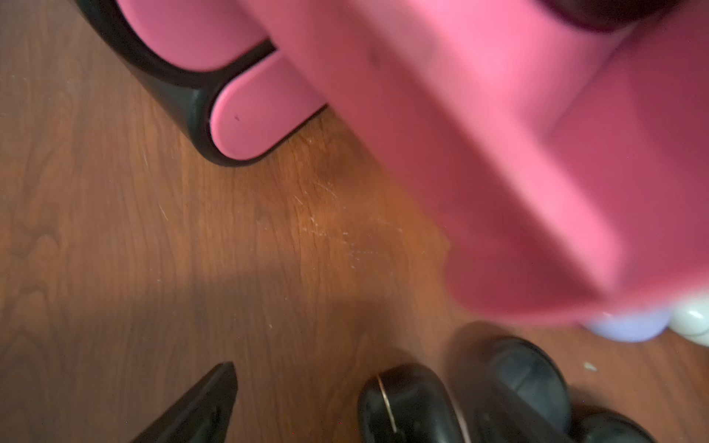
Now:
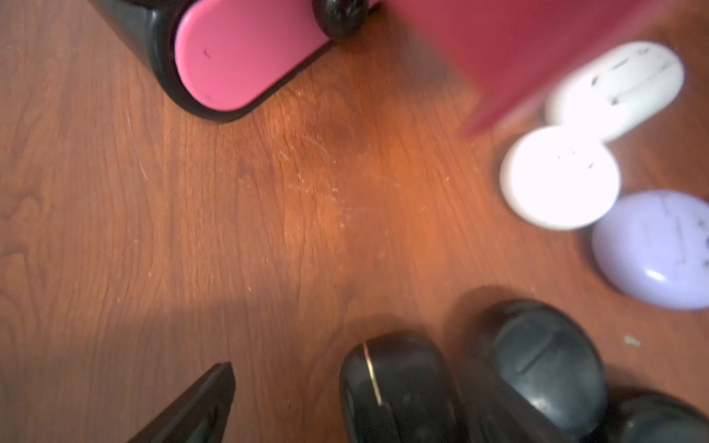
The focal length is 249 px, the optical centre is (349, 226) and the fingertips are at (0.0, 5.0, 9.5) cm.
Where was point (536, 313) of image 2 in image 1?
[517, 348]
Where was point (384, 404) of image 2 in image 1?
[399, 431]
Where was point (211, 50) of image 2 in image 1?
[241, 114]
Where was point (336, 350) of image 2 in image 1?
[351, 382]
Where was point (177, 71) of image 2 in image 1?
[210, 133]
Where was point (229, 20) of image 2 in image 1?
[259, 91]
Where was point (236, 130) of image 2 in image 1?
[252, 174]
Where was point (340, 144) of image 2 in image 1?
[349, 190]
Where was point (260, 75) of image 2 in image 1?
[278, 128]
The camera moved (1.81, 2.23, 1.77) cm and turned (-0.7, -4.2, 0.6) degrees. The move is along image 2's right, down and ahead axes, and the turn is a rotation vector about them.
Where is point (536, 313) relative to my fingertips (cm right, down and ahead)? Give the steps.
Same point in image 1: (517, 348)
Lens distortion: small, but non-square pixels can throw off triangulation
Estimated depth ≈ 10.4 cm
Right of the camera ≈ 7.8 cm
Down from the camera ≈ 3.4 cm
From the fingertips = (right, down, depth) - fingertips = (7.8, 3.4, 10.4) - (0.0, 5.0, 9.5) = (7.8, -1.6, 0.9) cm
Would closing now pinch that exact spot? no
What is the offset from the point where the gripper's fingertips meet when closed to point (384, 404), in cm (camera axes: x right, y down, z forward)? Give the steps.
Same point in image 1: (399, 431)
Lens distortion: small
Without the rotation = (399, 431) rotated by (0.7, 4.2, -0.6) degrees = (420, 429)
Shift in x = 420 - 384 = 36 px
Pixels from centre = 420 - 349 = 71 px
Depth = (focal length × move right - pixels from centre × move ahead) / shift = (249 × 1.81 - 71 × 1.77) / 36 = (450.69 - 125.67) / 36 = 325.02 / 36 = 9.0 cm
Right of the camera ≈ 1.3 cm
Down from the camera ≈ 6.1 cm
From the fingertips = (right, down, depth) - fingertips = (1.3, 6.1, 9.0) - (0.0, 5.0, 9.5) = (1.3, 1.1, -0.5) cm
Would closing now pinch that exact spot? yes
